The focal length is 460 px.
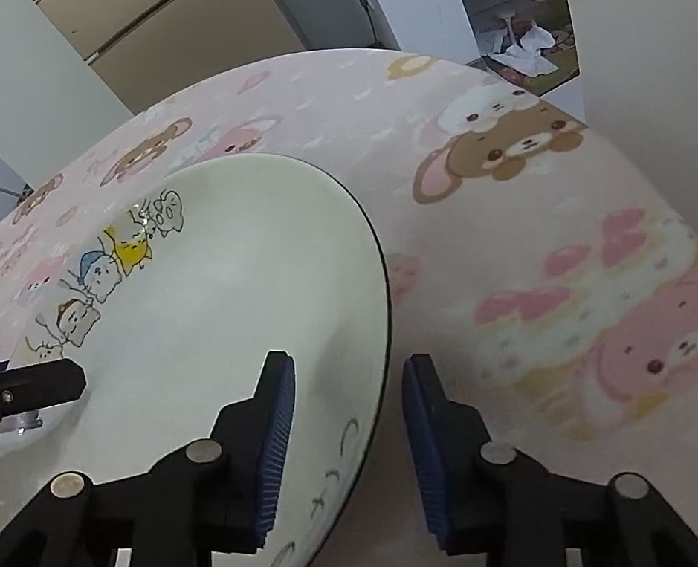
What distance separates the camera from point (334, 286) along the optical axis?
14.6 centimetres

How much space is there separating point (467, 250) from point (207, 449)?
0.342 feet

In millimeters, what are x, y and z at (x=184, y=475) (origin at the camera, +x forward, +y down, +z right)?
(73, 35, -29)

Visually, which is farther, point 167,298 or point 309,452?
point 167,298

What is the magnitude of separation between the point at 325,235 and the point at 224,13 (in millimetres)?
1125

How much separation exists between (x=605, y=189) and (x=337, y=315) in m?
0.10

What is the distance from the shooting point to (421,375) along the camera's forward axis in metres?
0.10

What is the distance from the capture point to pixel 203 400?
158 millimetres

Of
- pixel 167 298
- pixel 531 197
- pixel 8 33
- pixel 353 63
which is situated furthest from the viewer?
pixel 8 33

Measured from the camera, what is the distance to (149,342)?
7.43 inches

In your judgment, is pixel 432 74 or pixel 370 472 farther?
pixel 432 74

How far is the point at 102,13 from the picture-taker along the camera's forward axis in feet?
2.96

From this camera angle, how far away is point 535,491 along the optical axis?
68 mm

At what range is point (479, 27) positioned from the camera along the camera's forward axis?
4.911 feet

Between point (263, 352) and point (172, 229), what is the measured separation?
0.289 feet

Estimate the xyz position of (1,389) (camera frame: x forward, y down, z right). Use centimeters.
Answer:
(14.1, 4.6, -13.8)

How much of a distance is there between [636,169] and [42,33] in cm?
195.1

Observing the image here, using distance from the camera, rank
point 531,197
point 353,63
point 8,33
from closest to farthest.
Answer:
point 531,197 → point 353,63 → point 8,33

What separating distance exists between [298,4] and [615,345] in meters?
1.77

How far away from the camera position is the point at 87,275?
0.21 metres

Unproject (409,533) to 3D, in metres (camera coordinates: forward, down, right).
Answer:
(0.106, 0.066, 0.016)

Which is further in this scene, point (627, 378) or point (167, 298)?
point (167, 298)

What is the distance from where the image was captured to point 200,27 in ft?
3.31
